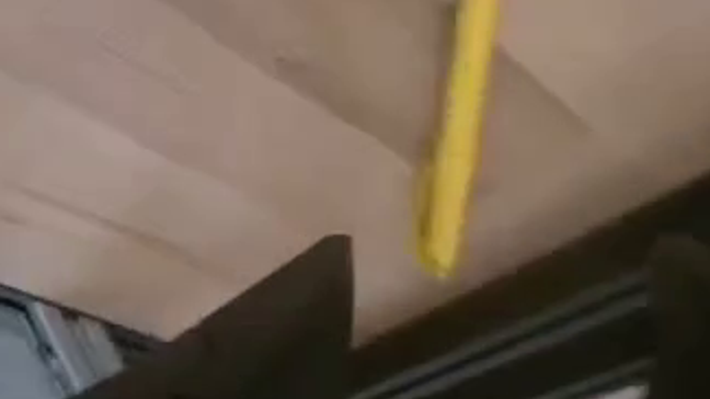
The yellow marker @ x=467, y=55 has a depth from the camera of 6 in.
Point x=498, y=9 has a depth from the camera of 6 in.
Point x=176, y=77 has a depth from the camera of 7 in.
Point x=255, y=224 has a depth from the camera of 9 in.
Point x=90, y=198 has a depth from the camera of 9 in.
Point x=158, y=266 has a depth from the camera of 10 in.
